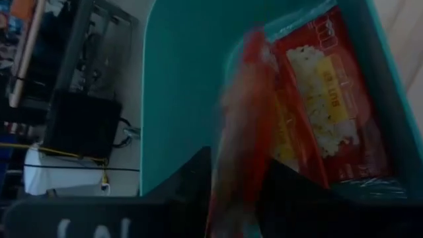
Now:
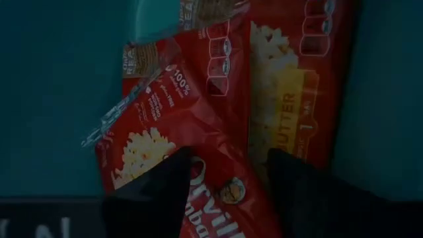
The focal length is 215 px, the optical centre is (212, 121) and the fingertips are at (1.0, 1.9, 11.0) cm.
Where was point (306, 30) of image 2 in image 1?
[321, 38]
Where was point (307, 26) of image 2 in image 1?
[320, 36]
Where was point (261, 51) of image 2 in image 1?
[299, 59]
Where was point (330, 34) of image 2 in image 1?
[335, 34]
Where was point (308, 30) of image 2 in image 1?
[322, 37]
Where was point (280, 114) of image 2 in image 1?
[326, 84]
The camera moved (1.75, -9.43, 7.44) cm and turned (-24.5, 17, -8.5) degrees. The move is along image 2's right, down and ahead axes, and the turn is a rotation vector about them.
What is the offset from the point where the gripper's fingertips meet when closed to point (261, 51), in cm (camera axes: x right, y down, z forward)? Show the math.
In image 1: (299, 59)
Lens distortion: small
With the camera's turn undone = (299, 59) rotated by (24.5, -17, 8.5) degrees = (258, -39)
Disparity in y = -39 - 51 = -90 px
Pixels from centre = -39 - 121 = -160 px
Depth = (focal length * move down - pixels from centre * move ahead) / disparity = (215 * (-9.43) - (-160) * 7.44) / (-90) = (-2027.45 - (-1190.4)) / (-90) = -837.05 / (-90) = 9.3 cm
Right of the camera = (x - centre x) * depth / focal length = (261 - 212) * 9.3 / 215 = 2.1 cm
Down from the camera = (y - centre y) * depth / focal length = (51 - 121) * 9.3 / 215 = -3.0 cm
Offset = (right, down, depth) - fingertips = (2.1, -3.0, 9.3) - (1.0, 1.9, 11.0) = (1.1, -4.9, -1.7) cm
If I closed now, would that point be between the fingertips? no
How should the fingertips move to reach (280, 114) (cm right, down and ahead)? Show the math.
In image 1: (326, 84)
Lens distortion: small
With the camera's turn undone = (326, 84) rotated by (24.5, -17, 8.5) degrees = (275, 1)
Disparity in y = 1 - 114 = -113 px
Pixels from centre = 1 - 121 = -120 px
Depth = (focal length * move down - pixels from centre * move ahead) / disparity = (215 * (-9.43) - (-120) * 7.44) / (-113) = (-2027.45 - (-892.8)) / (-113) = -1134.65 / (-113) = 10.0 cm
Right of the camera = (x - centre x) * depth / focal length = (280 - 212) * 10.0 / 215 = 3.2 cm
Down from the camera = (y - centre y) * depth / focal length = (114 - 121) * 10.0 / 215 = -0.3 cm
Offset = (right, down, depth) - fingertips = (3.2, -0.3, 10.0) - (1.0, 1.9, 11.0) = (2.2, -2.2, -1.0) cm
If I closed now, would that point be between the fingertips? no
